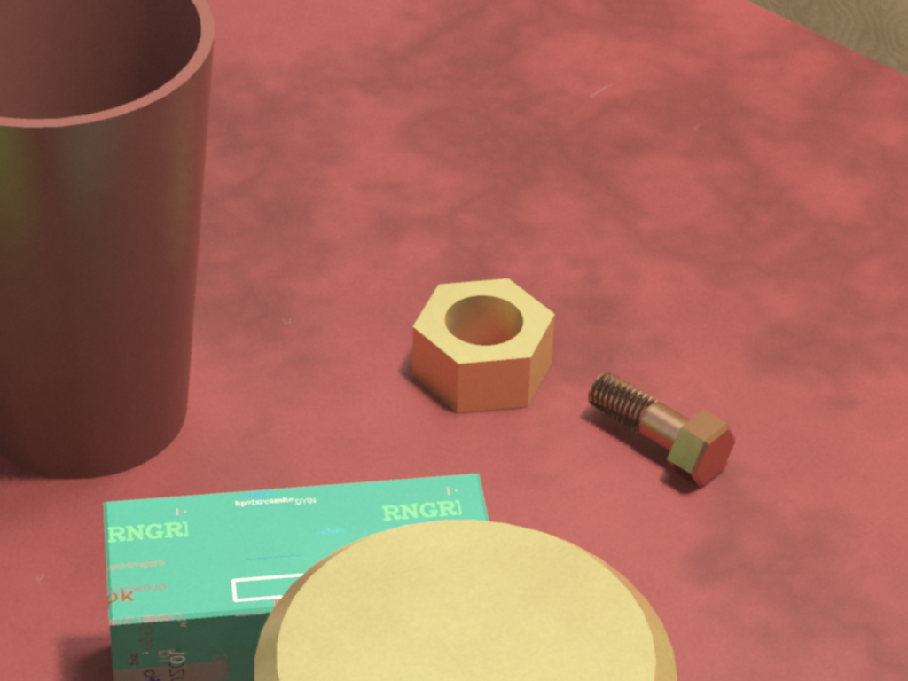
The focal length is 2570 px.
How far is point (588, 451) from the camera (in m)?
0.650
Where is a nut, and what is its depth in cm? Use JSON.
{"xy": [492, 364], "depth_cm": 65.1}
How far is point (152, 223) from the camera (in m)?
0.589
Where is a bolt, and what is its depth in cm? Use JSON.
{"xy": [667, 427], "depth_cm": 64.1}
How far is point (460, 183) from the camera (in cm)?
73.6
